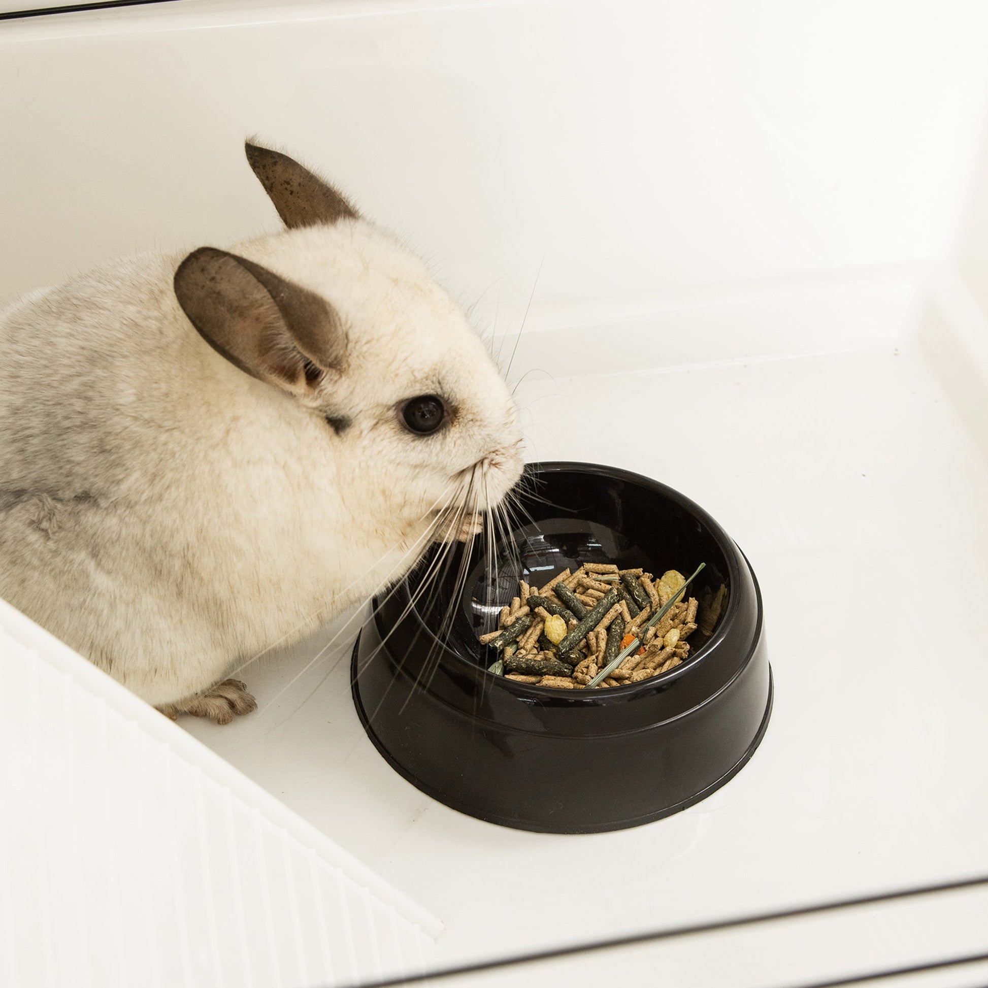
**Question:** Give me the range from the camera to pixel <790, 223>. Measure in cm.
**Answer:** 67.6 centimeters

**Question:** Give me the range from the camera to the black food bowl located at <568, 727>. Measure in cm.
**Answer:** 48.4 centimeters

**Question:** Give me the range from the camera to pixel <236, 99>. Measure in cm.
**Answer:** 61.1 centimeters

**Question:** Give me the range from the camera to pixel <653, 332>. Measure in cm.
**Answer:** 67.7 centimeters

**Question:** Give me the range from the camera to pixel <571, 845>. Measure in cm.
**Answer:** 50.4 centimeters

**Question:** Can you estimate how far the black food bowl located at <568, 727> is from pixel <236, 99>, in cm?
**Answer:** 27.4 centimeters

